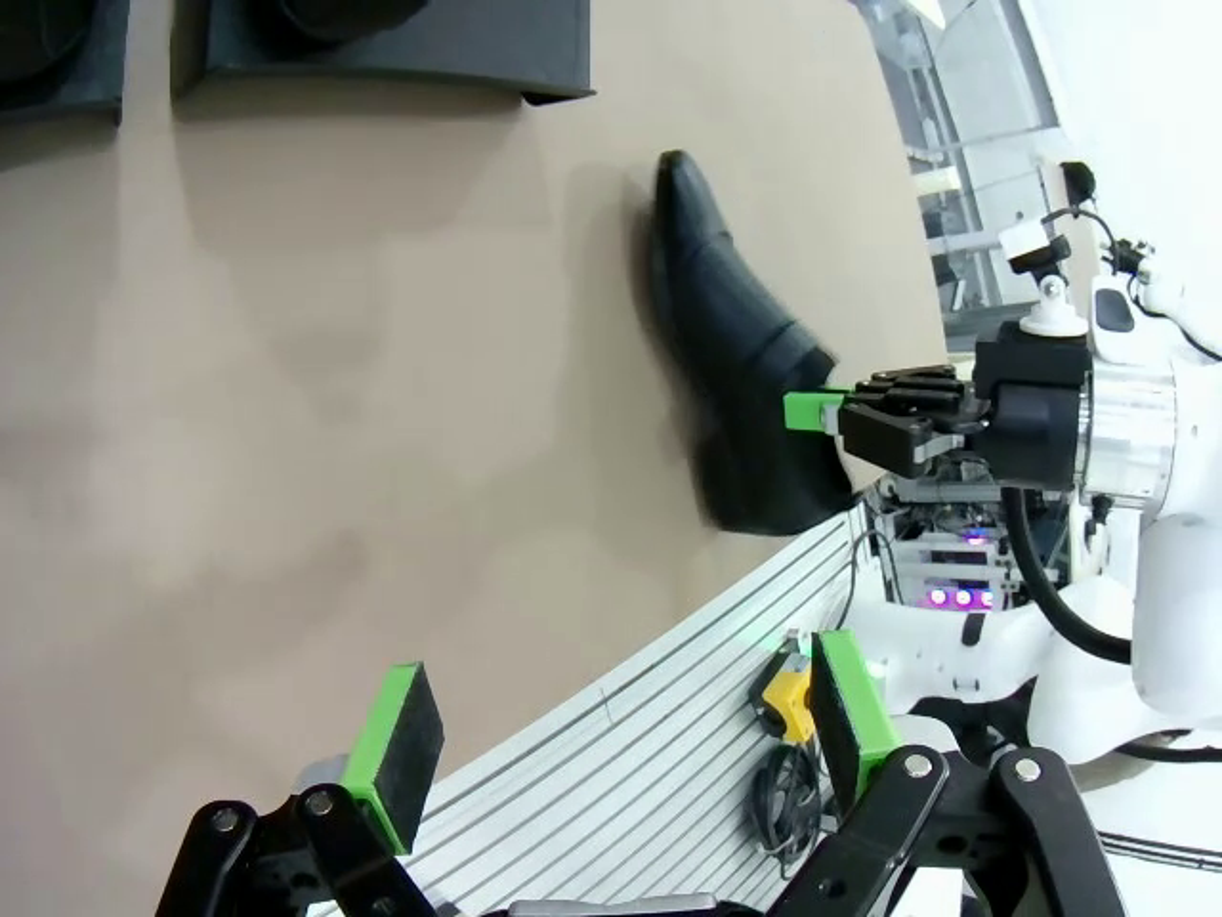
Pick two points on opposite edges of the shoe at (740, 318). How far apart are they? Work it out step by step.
Physical size ≈ 25.3 cm
Edges: (703, 177), (796, 531)
Size in pixels = √((796 - 703)² + (531 - 177)²) = 366 px
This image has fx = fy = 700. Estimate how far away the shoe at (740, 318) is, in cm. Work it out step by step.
Distance = focal length · physical size / size in pixels = 700 · 25.3 / 366 = 48.4 cm
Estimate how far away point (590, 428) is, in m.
0.430
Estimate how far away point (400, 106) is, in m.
0.336
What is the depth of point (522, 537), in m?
0.393
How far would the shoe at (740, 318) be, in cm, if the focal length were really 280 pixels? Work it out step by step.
Distance = focal length · physical size / size in pixels = 280 · 25.3 / 366 = 19.4 cm
